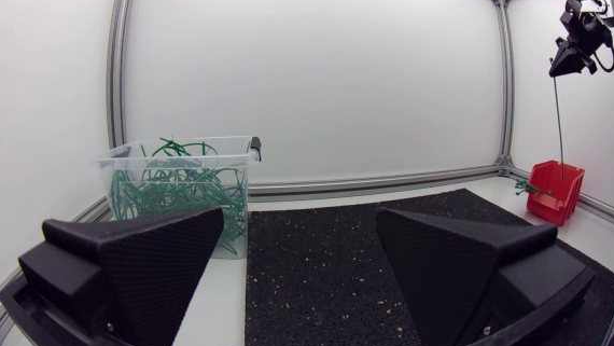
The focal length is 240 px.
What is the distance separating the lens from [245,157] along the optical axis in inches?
12.09

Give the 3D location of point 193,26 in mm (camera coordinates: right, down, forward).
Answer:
(-288, -364, 487)

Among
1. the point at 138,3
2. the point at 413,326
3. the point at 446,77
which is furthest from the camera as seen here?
the point at 446,77

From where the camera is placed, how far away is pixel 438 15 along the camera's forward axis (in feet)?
1.930

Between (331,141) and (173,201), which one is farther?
(331,141)

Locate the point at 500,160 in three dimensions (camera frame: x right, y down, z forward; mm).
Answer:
(790, -29, 769)

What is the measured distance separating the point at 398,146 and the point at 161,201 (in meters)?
0.622

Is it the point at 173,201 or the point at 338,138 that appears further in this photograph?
the point at 338,138

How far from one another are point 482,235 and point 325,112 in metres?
0.595

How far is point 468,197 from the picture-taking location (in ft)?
1.841

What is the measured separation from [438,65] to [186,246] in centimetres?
81.1

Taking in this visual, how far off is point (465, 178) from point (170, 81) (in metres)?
0.963

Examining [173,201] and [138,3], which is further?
[138,3]

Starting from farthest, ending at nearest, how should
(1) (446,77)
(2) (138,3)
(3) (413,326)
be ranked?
1. (1) (446,77)
2. (2) (138,3)
3. (3) (413,326)

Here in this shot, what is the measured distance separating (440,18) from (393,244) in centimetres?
82.7

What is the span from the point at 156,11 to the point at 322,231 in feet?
2.225

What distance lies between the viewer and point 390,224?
0.094 metres

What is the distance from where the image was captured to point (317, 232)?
1.451 feet

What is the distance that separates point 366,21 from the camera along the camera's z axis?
563 millimetres

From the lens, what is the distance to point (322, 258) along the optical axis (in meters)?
0.363

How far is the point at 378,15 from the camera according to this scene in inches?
22.13

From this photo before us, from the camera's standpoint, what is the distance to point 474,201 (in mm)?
533

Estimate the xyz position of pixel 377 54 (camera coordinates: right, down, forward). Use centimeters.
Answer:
(19.8, -32.1, 59.6)
